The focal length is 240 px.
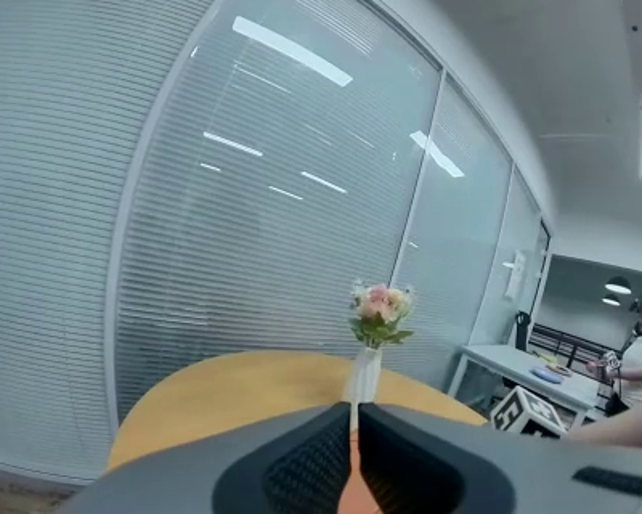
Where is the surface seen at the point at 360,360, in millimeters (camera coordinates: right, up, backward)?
(86, -232, -504)

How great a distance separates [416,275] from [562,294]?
167.51 inches

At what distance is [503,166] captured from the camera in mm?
1579

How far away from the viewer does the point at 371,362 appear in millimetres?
493

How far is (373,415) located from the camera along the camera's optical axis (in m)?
0.088

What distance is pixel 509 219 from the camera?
1718 mm

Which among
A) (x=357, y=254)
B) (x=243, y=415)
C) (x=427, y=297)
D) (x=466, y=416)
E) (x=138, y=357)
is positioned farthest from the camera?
(x=427, y=297)

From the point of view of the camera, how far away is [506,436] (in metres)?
0.052

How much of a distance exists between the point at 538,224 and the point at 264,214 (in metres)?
3.028

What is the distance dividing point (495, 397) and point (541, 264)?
6.210ft

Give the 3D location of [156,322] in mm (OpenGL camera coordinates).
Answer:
(-552, -202, -714)

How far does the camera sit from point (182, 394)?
0.481 meters

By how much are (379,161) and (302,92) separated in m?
0.427

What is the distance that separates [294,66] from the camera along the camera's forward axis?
2.641ft

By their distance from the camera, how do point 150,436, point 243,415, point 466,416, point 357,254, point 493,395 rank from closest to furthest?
point 150,436 → point 243,415 → point 466,416 → point 357,254 → point 493,395

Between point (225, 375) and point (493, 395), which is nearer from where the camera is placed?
point (225, 375)

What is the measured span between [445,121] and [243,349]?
5.037 ft

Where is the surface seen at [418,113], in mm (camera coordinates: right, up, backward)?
(474, 743, -1099)

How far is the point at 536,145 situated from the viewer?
76.21 inches

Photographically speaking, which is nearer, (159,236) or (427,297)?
(159,236)

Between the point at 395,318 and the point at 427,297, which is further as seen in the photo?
the point at 427,297

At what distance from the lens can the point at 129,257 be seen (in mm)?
660

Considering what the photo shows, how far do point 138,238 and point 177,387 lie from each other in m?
0.461
